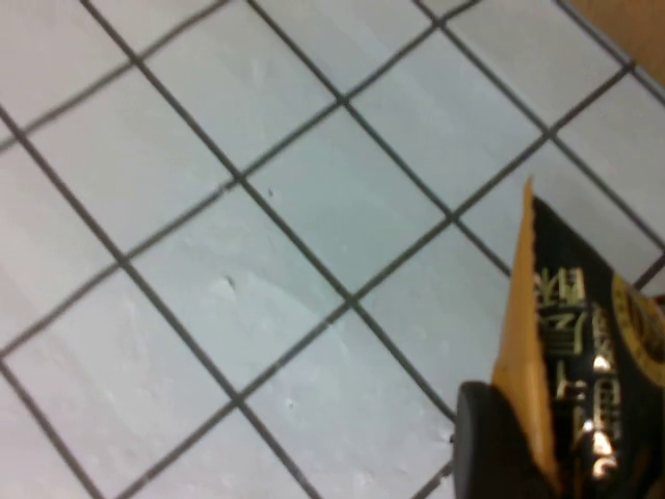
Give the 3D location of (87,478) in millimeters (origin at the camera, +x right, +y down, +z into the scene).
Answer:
(-60, 53, 156)

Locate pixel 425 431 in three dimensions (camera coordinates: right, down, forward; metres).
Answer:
(0.025, 0.044, 0.165)

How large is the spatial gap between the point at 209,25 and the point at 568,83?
0.11 metres

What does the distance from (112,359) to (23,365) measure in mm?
22

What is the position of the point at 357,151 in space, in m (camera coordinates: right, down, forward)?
(0.008, -0.033, 0.187)

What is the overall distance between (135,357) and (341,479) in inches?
2.43

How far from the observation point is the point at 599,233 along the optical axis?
0.605 feet

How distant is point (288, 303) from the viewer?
172 mm

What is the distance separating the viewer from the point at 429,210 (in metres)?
0.18

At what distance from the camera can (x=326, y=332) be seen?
17.1cm

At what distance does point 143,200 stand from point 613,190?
137mm

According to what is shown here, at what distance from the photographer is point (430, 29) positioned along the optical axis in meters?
0.20

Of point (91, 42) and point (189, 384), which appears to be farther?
point (91, 42)

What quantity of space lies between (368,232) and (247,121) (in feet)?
0.16

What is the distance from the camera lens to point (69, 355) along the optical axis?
0.16 metres

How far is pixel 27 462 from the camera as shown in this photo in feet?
0.51

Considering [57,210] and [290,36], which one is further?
[290,36]

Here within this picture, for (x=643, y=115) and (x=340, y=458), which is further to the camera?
(x=643, y=115)

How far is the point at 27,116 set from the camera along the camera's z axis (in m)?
0.18

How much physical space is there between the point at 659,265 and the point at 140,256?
0.15 m

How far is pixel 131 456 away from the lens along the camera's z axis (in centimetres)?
15.9
